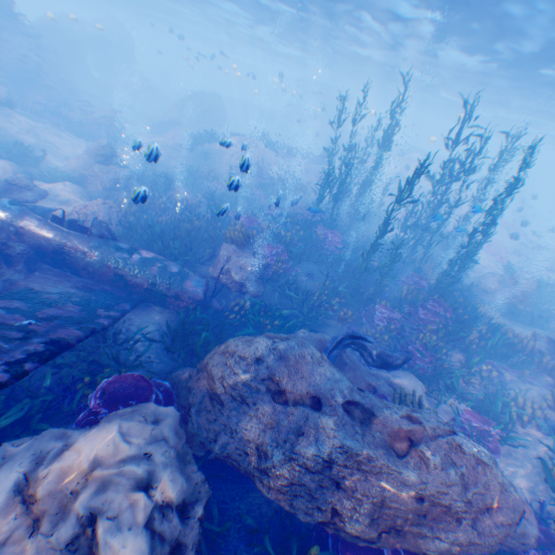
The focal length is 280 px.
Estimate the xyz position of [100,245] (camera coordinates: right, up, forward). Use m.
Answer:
(-5.22, 0.95, 8.29)

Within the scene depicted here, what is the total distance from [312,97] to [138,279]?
4581 centimetres

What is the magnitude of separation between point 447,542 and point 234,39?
5132cm

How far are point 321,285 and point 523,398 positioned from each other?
25.0ft

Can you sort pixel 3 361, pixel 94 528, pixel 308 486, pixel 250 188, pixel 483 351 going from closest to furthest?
pixel 94 528
pixel 3 361
pixel 308 486
pixel 483 351
pixel 250 188

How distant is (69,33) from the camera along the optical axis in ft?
94.9

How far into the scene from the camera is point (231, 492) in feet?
18.1

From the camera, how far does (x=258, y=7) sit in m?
23.2

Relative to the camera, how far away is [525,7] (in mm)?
12679

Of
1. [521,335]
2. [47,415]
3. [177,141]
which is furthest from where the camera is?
[177,141]

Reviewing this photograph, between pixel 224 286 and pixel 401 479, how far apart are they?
308 inches

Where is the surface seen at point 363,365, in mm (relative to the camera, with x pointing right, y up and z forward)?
(2766, -2827, 9131)

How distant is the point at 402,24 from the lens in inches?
715

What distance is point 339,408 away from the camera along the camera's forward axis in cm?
530

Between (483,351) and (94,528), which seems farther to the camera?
(483,351)

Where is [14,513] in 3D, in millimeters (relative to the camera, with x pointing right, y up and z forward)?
(-3207, -2871, 3444)

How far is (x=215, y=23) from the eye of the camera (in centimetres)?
3314

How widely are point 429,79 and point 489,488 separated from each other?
36.7 metres

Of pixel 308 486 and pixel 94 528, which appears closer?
pixel 94 528

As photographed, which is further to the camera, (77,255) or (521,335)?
(521,335)

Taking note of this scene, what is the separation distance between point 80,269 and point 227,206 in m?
4.72

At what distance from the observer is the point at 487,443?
7834 mm

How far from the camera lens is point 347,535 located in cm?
464
